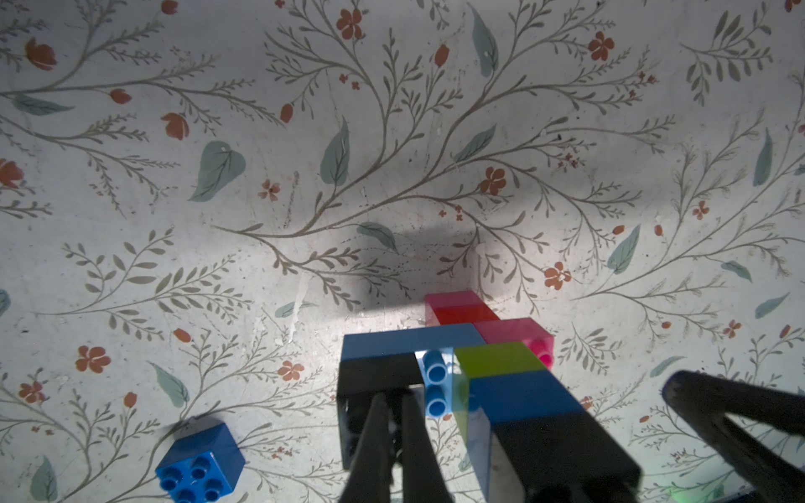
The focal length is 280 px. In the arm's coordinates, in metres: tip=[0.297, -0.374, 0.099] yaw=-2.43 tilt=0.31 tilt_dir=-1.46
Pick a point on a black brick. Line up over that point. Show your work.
Black brick: pixel (375, 379)
Going straight down, the gripper lands at: (379, 309)
Offset right in the picture ≈ -0.008 m
Offset up in the picture ≈ 0.007 m (as if seen from straight overhead; perspective puts the point's pixel below the landing spot)
Picture right, in the arm's axes = (cos(yaw), sin(yaw)) = (cos(-2.43), sin(-2.43)) = (-0.757, -0.653)
Picture up, in the arm's axes = (-sin(yaw), cos(yaw)) = (0.653, -0.757)
Move = offset right × picture right + offset up × picture up = -0.008 × (-0.757, -0.653) + 0.007 × (0.653, -0.757) = (0.011, 0.000) m
Goal = tip + move = (0.297, -0.374) + (0.011, 0.000) = (0.308, -0.374) m
Distance to move = √(0.011² + 0.000²) = 0.011 m
Lined up already (within 0.02 m)? 0.011 < 0.02, so yes
